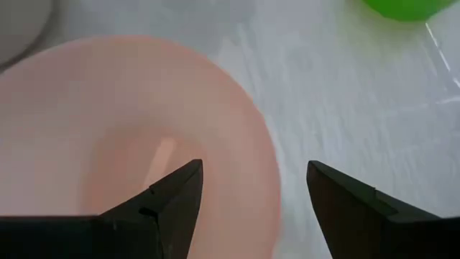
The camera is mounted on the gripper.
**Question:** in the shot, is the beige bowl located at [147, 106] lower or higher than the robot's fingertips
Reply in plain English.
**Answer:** The beige bowl located at [147, 106] is higher in the shot.

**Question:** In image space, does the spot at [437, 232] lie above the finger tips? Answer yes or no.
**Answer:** No.

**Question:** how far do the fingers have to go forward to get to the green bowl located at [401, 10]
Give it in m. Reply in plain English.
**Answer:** The remaining forward travel before the fingers are even with the green bowl located at [401, 10] is 0.158 m.

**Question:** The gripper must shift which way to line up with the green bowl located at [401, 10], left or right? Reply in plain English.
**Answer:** To reach the green bowl located at [401, 10], the hand has to go right.

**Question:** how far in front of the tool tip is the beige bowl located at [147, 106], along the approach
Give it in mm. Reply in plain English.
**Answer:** Counting only the direction the gripper points, the beige bowl located at [147, 106] is ahead of the jaw tips by 87 mm.

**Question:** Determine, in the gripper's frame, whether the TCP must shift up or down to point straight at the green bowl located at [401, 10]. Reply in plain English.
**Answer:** In gripper coordinates, the vertical direction toward the green bowl located at [401, 10] is up.

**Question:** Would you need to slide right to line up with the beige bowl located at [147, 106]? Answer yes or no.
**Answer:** no

